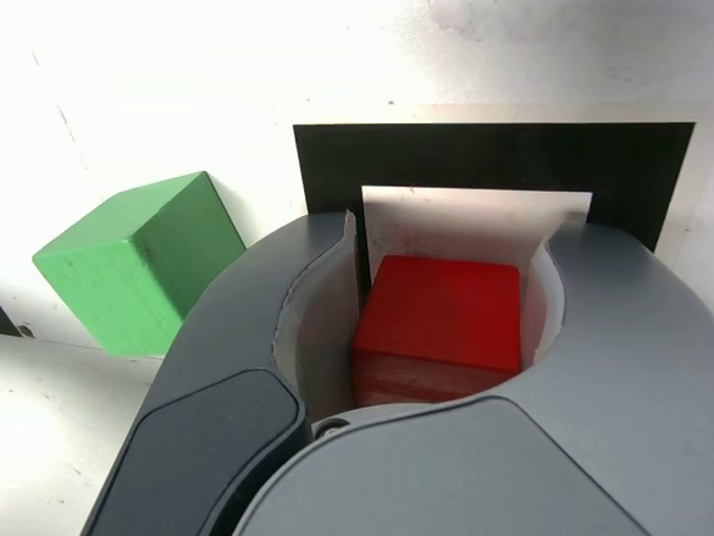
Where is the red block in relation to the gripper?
The red block is between the gripper's two fingers.
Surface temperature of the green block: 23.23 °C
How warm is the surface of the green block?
23.23 °C
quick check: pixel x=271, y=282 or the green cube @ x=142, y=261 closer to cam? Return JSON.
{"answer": "pixel x=271, y=282"}
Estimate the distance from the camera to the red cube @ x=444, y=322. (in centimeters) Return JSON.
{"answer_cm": 12.4}
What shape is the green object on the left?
The green object is shaped like a cube.
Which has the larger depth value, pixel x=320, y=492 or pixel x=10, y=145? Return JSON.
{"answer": "pixel x=10, y=145"}
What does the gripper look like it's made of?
The gripper seems to be made of grey plastic.
